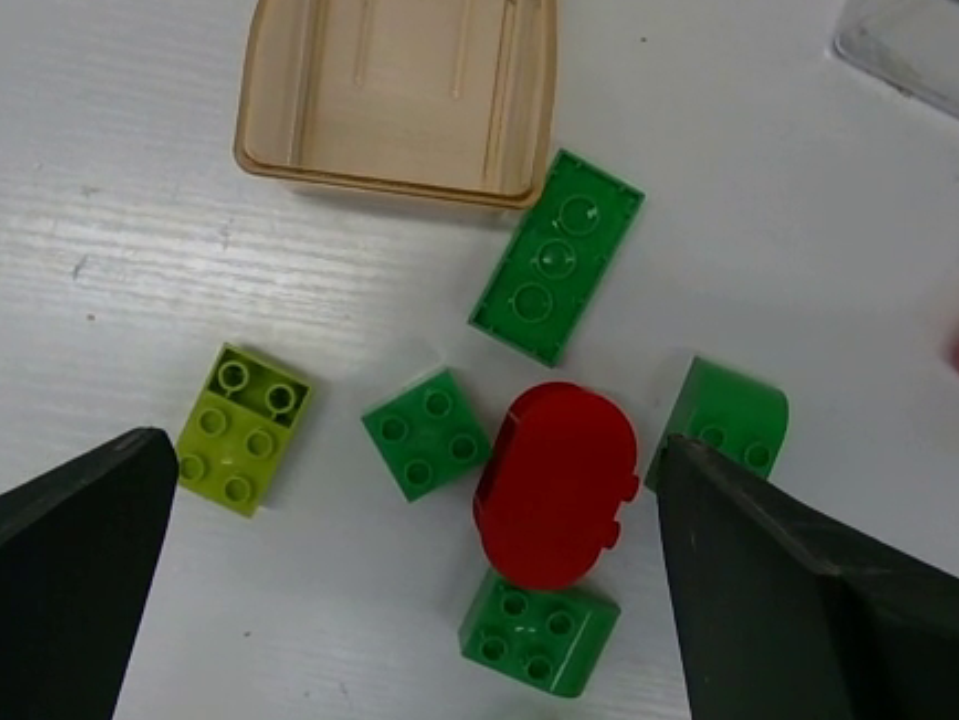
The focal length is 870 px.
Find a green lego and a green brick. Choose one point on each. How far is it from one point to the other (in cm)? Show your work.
Green lego: pixel (560, 252), depth ≈ 28.2 cm
Green brick: pixel (427, 433), depth ≈ 27.4 cm
Difference across the image ≈ 7.2 cm
Depth difference = 28.2 - 27.4 = 0.8 cm
Distance = √(difference across the image² + depth difference²) = √(7.2² + 0.8²) = 7.2 cm
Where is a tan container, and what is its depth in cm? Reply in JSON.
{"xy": [403, 40], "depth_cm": 28.4}
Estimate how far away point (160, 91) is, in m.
0.28
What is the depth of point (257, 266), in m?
0.29
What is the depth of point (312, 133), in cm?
28.5
